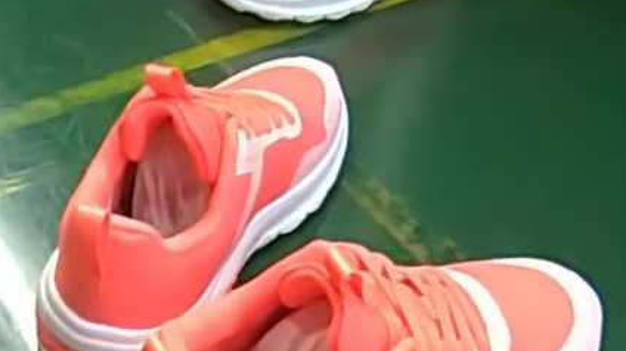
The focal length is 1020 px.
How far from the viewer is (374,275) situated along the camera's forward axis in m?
0.41

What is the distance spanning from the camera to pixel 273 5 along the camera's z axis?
666 millimetres

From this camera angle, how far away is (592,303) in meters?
0.49

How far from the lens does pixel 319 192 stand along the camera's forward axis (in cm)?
55.4

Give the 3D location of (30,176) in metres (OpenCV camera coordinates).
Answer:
(-0.156, 0.000, 0.550)

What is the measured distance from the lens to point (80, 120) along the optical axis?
591mm

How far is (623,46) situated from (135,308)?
469 mm

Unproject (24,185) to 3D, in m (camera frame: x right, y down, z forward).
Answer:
(-0.158, 0.005, 0.546)

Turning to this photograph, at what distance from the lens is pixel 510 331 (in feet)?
1.50

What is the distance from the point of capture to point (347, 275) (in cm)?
36.7

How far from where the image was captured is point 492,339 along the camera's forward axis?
1.455 ft

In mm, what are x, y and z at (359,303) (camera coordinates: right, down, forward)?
(17, 47, 378)

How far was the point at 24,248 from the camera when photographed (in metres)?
0.52
